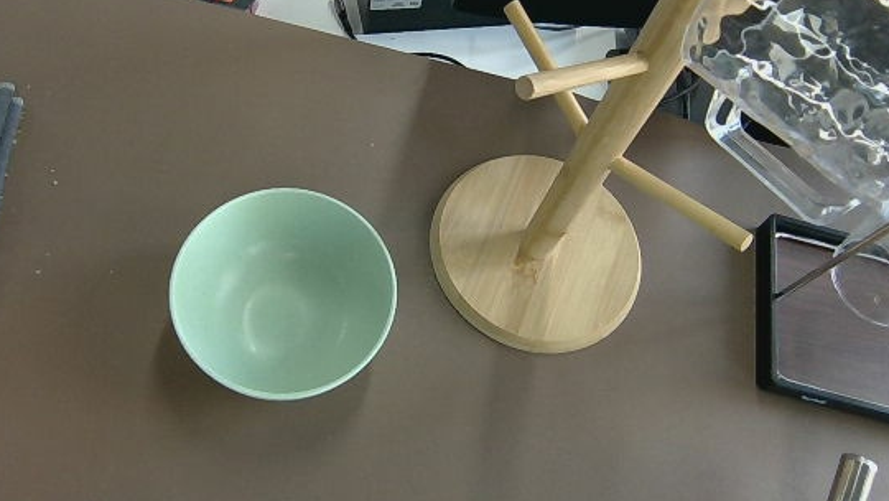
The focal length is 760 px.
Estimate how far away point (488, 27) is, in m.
0.782
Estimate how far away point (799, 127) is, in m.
0.280
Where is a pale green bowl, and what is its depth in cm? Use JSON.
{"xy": [283, 276], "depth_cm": 50.0}
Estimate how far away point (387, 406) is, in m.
0.483
